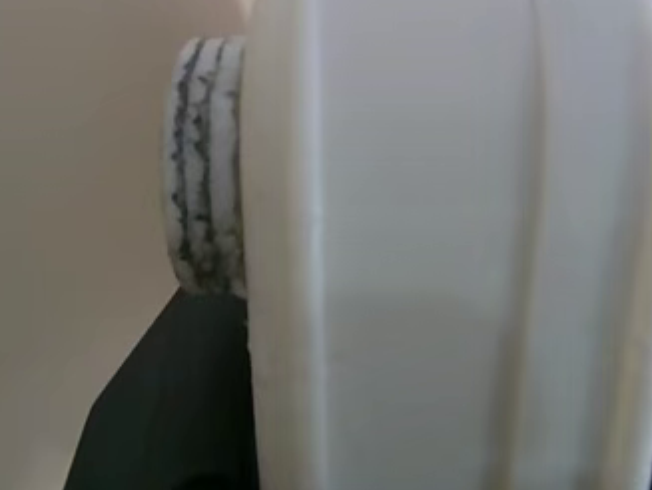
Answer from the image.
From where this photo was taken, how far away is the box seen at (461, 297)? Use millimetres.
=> 57 mm
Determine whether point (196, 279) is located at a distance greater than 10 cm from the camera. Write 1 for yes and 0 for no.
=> 0
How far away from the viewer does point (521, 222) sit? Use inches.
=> 2.2 in
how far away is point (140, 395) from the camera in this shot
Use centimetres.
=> 6.9 cm
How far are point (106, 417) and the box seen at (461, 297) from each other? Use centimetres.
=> 3.2 cm
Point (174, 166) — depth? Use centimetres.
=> 6.1 cm
